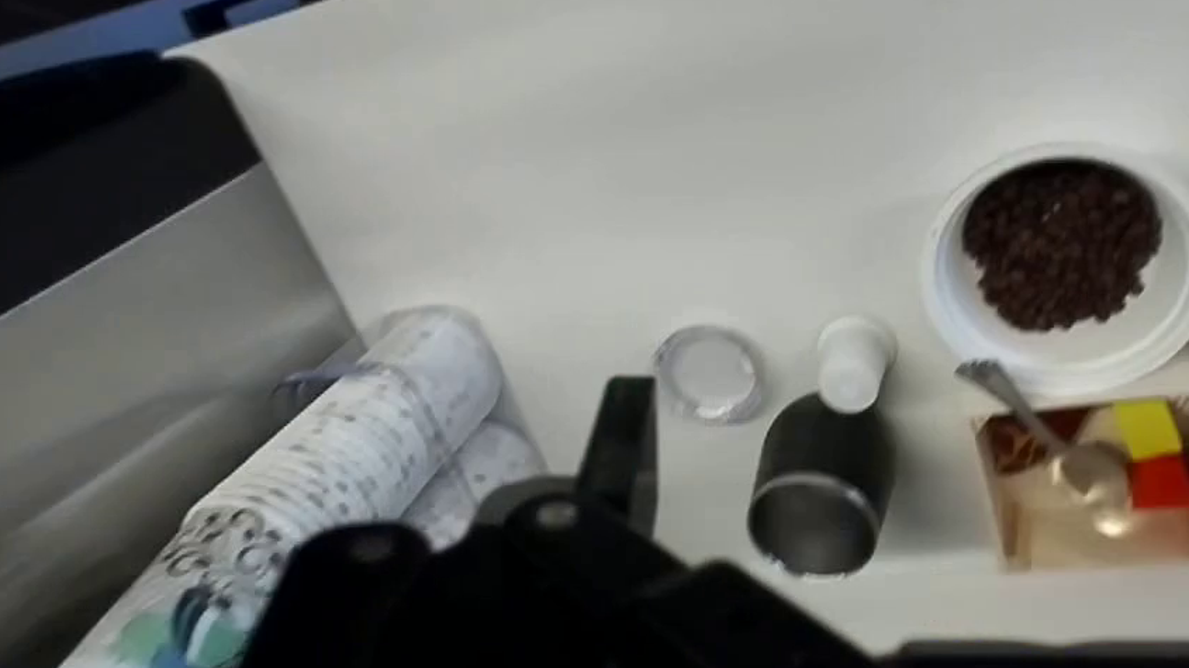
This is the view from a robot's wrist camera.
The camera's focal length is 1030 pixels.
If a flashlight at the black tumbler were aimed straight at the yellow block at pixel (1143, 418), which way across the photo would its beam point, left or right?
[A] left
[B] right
[B] right
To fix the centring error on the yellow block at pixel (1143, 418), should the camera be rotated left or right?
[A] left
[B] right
[B] right
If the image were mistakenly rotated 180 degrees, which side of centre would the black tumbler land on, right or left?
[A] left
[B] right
[A] left
